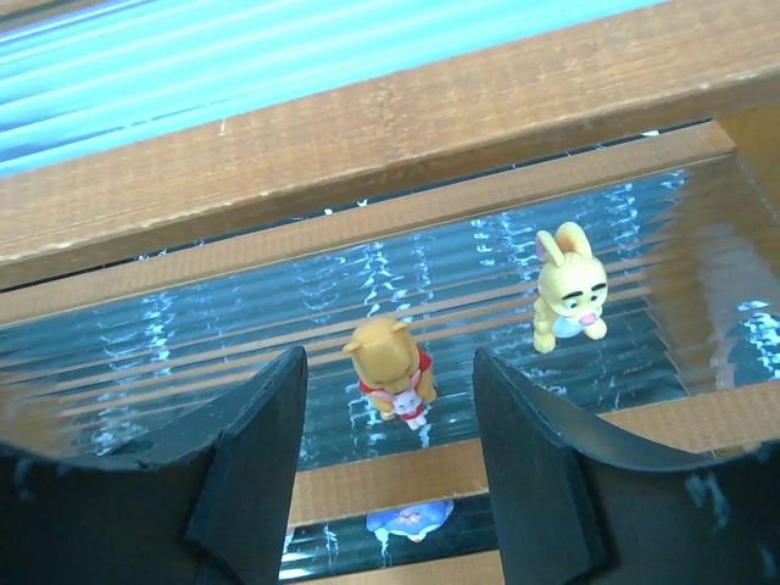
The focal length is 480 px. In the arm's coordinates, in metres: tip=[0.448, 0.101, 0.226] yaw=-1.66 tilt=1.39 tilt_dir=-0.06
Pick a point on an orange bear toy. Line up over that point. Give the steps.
Orange bear toy: at (393, 356)
Going straight down, the gripper lands at: (389, 359)
Offset right in the picture ≈ -0.002 m
Offset up in the picture ≈ 0.007 m
Picture right, in the arm's axes = (cos(yaw), sin(yaw)) = (cos(-1.66), sin(-1.66)) = (-0.089, -0.996)
Picture up, in the arm's axes = (-sin(yaw), cos(yaw)) = (0.996, -0.089)
Move = offset right × picture right + offset up × picture up = -0.002 × (-0.089, -0.996) + 0.007 × (0.996, -0.089) = (0.007, 0.001) m
Target = tip + move = (0.448, 0.101) + (0.007, 0.001) = (0.455, 0.102) m
Distance to move = √(0.007² + 0.001²) = 0.007 m
Lined up already (within 0.02 m)? 0.007 < 0.02, so yes
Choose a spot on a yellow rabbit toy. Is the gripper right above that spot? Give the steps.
Yellow rabbit toy: at (567, 293)
Going straight down, the gripper lands at: (389, 359)
Offset right in the picture ≈ 0.060 m
Offset up in the picture ≈ 0.026 m
Picture right, in the arm's axes = (cos(yaw), sin(yaw)) = (cos(-1.66), sin(-1.66)) = (-0.089, -0.996)
Picture up, in the arm's axes = (-sin(yaw), cos(yaw)) = (0.996, -0.089)
Move = offset right × picture right + offset up × picture up = 0.060 × (-0.089, -0.996) + 0.026 × (0.996, -0.089) = (0.021, -0.062) m
Target = tip + move = (0.448, 0.101) + (0.021, -0.062) = (0.469, 0.039) m
Distance to move = √(0.021² + (-0.062)²) = 0.065 m
Lined up (within 0.02 m)? 0.065 ≥ 0.02, so no
